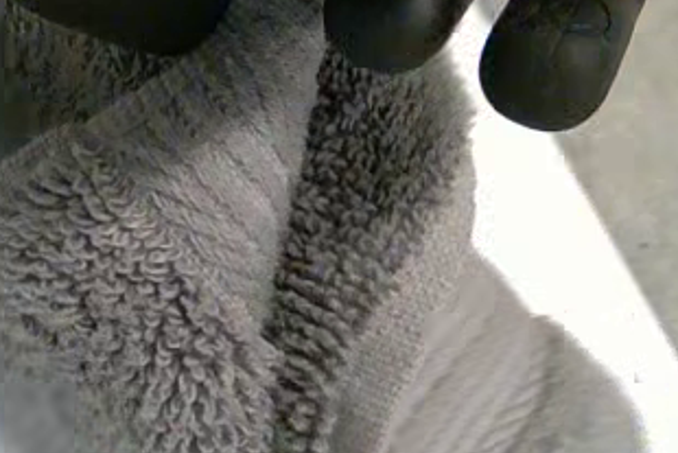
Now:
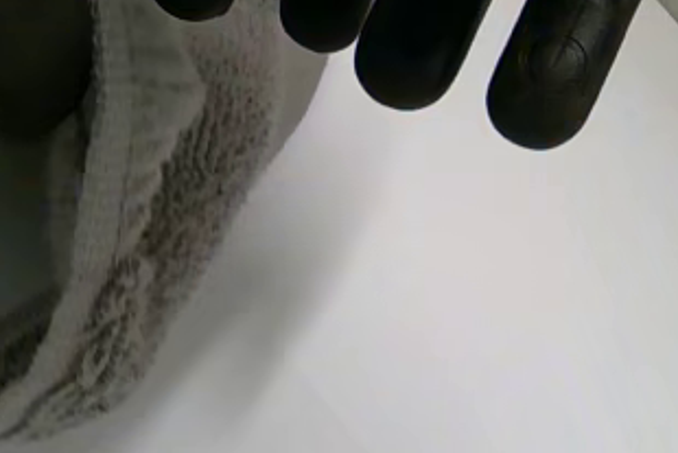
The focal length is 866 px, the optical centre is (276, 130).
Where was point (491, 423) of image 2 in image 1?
out of view
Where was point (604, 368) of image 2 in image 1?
out of view
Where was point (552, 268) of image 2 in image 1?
out of view
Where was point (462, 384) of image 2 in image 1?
out of view
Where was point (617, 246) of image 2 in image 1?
out of view
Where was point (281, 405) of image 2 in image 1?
out of view
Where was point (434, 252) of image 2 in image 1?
out of view
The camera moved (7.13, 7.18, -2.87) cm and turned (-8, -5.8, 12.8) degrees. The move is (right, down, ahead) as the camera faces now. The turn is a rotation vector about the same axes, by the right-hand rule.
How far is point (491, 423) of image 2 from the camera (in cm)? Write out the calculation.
In image 1: out of view, so can't triangulate
Depth ≈ 23.6 cm
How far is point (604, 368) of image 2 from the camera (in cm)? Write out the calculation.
In image 1: out of view, so can't triangulate
Depth ≈ 29.0 cm
